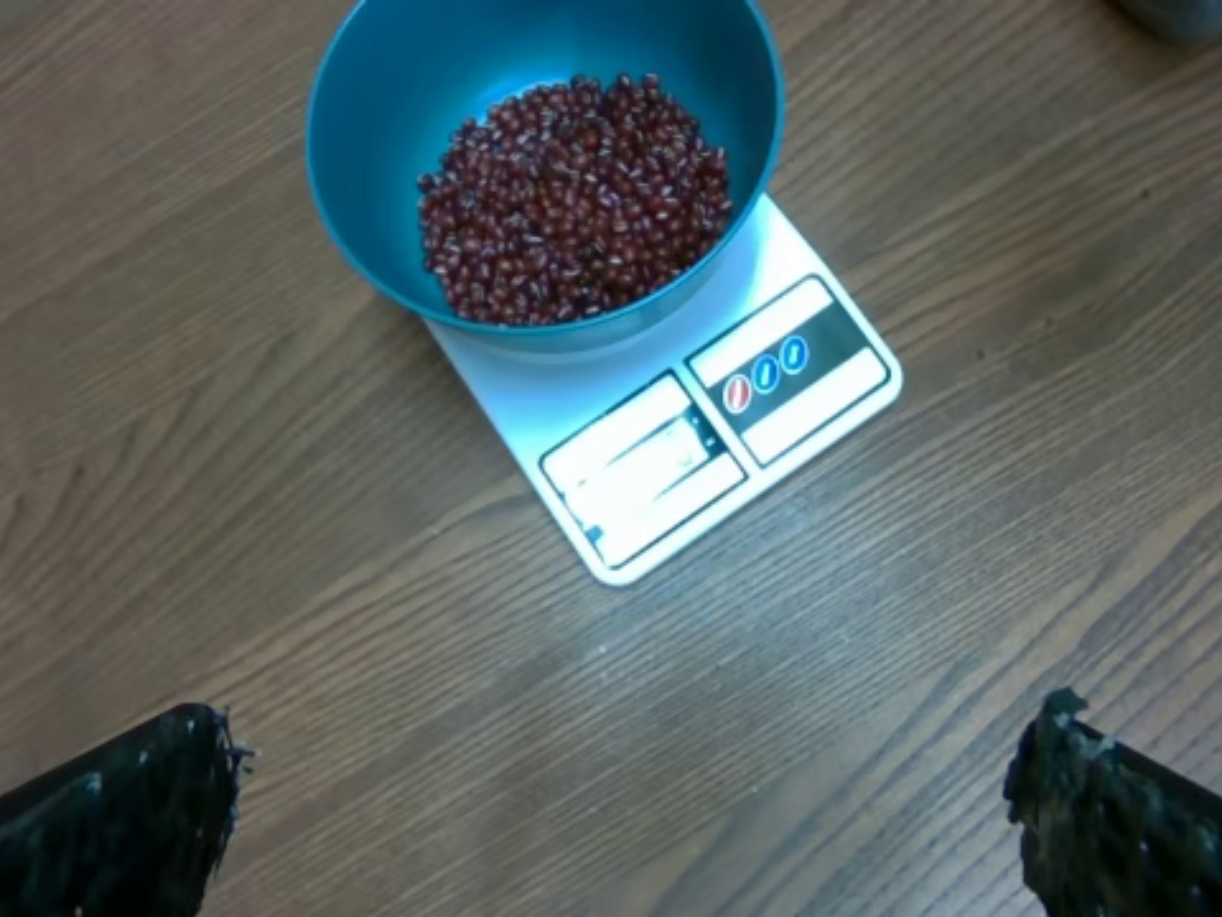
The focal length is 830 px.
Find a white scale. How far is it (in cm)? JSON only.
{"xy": [658, 424], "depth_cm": 34.2}
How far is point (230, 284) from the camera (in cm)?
40.0
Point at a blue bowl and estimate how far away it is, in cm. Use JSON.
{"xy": [431, 59], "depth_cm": 33.4}
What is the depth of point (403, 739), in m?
0.340
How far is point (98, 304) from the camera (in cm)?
40.4
